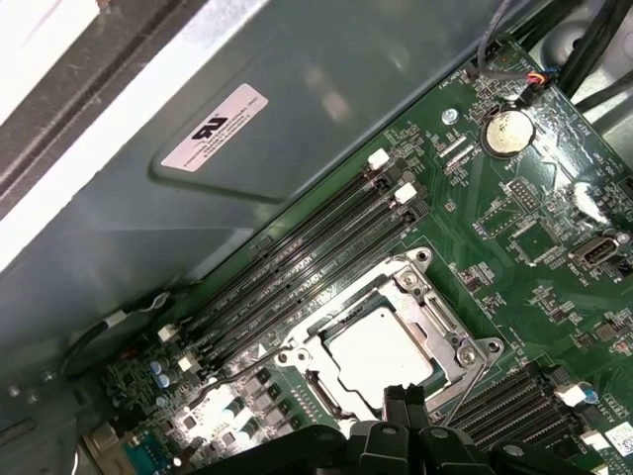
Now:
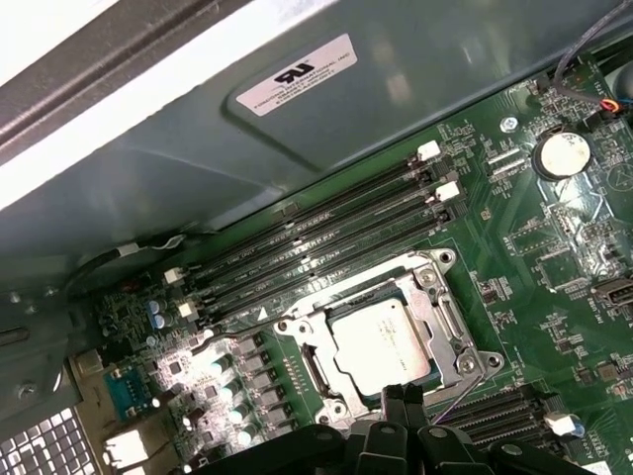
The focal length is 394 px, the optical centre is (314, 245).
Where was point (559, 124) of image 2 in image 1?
[496, 105]
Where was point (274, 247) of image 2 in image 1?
[257, 283]
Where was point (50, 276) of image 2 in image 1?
[46, 361]
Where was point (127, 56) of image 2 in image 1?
[30, 160]
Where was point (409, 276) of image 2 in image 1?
[391, 282]
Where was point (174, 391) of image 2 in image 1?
[193, 446]
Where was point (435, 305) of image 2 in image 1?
[423, 304]
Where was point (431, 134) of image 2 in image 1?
[380, 141]
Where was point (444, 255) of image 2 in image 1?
[421, 254]
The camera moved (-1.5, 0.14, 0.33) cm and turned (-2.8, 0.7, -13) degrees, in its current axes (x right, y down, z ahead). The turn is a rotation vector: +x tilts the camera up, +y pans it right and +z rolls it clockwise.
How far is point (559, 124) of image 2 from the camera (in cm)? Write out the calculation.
Match in image 1: (496, 105)
Lens distortion: small
Corrected for the turn = (496, 105) rotated by (2.8, -0.7, 13) degrees = (522, 129)
Shift in x = 522 - 559 = -37 px
Pixels from centre = 522 - 314 = 208 px
Depth = (focal length · move right - pixels from centre · move ahead) / shift = (394 · (-1.5) - 208 · 0.33) / (-37) = (-591 - 68.64) / (-37) = -659.64 / (-37) = 17.8 cm
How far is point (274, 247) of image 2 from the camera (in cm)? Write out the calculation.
Match in image 1: (257, 283)
Lens distortion: small
Corrected for the turn = (257, 283) rotated by (2.8, -0.7, 13) degrees = (247, 250)
Shift in x = 247 - 274 = -27 px
Pixels from centre = 247 - 314 = -67 px
Depth = (focal length · move right - pixels from centre · move ahead) / shift = (394 · (-1.5) - (-67) · 0.33) / (-27) = (-591 - (-22.11)) / (-27) = -568.89 / (-27) = 21.1 cm
